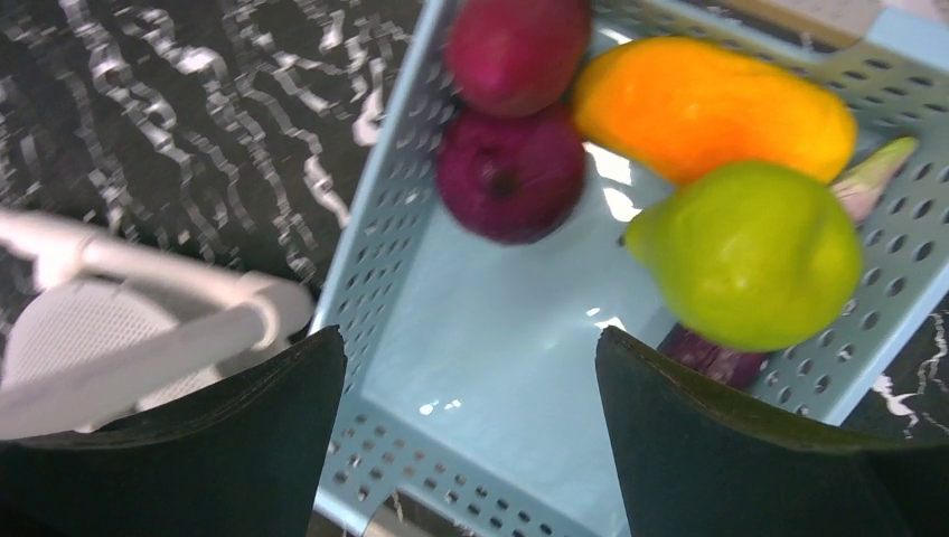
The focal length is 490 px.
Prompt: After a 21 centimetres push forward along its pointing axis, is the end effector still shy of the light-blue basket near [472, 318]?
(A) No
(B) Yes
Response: (A)

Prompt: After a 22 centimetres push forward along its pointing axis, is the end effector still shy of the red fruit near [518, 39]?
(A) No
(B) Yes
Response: (A)

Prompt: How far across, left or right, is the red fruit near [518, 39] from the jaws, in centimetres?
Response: 1.9 centimetres right

